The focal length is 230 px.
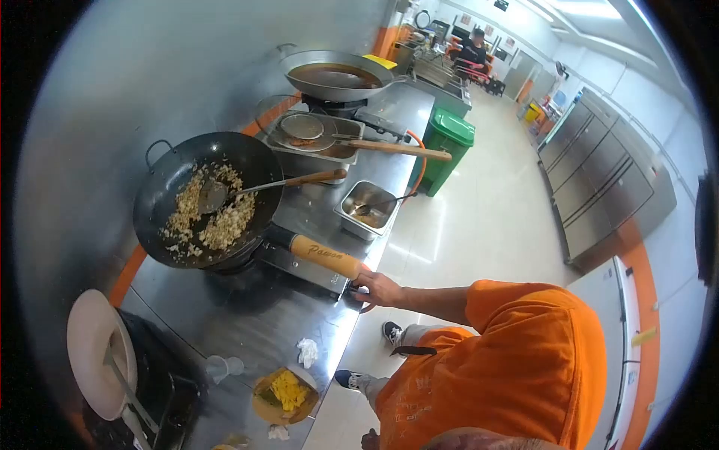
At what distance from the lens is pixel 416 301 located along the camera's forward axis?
491 millimetres

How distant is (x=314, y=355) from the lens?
47.9 centimetres

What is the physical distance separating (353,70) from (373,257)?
87.6 centimetres

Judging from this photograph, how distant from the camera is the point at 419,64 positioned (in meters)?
1.518

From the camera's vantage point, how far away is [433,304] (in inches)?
17.66

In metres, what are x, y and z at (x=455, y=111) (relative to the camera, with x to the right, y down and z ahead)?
(0.730, -0.931, 1.570)

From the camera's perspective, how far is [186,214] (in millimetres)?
458

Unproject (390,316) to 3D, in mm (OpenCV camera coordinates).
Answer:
(167, 564, 1381)

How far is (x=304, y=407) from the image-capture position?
40.6cm

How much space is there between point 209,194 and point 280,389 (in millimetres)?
529

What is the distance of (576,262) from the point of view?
1.738 meters

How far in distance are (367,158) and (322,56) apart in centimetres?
56.7

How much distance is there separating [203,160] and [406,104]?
163.2 cm

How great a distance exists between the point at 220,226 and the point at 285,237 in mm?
206

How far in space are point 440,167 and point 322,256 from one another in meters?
1.721

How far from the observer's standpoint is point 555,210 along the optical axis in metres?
2.493

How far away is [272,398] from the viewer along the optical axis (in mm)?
389

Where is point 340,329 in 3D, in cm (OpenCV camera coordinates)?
(-6.6, 27.7, 57.8)
